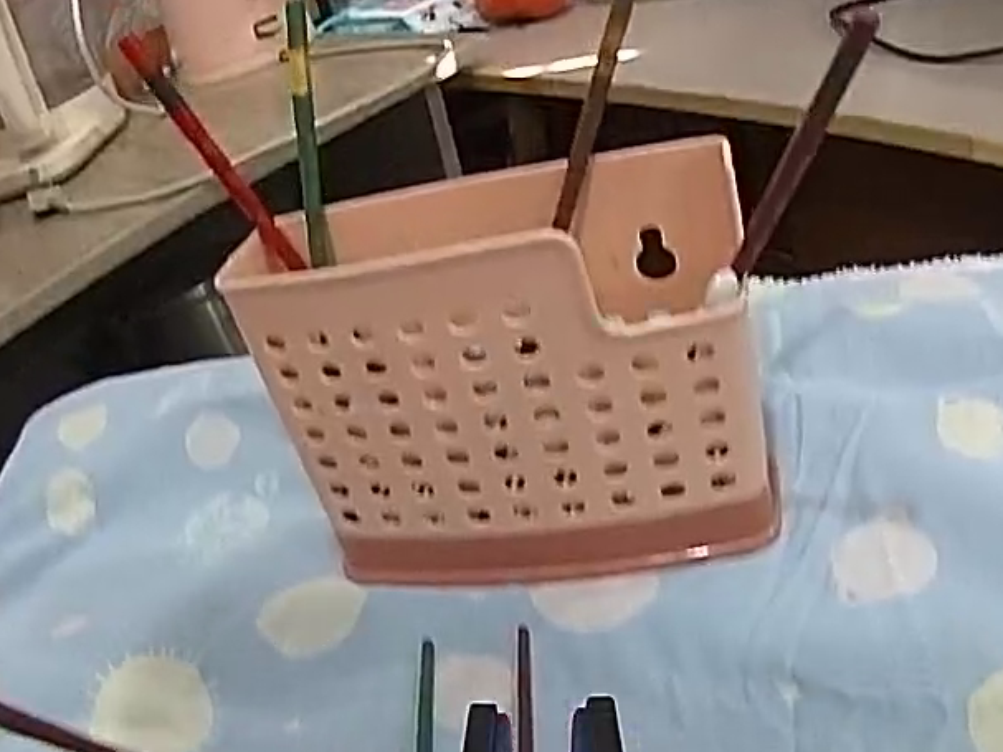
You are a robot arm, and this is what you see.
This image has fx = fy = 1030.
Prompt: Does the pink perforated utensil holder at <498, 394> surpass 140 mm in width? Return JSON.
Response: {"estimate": true}

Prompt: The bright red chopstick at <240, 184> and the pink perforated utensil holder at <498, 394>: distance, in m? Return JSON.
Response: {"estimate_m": 0.139}

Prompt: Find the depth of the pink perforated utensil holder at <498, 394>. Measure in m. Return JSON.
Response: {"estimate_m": 0.360}

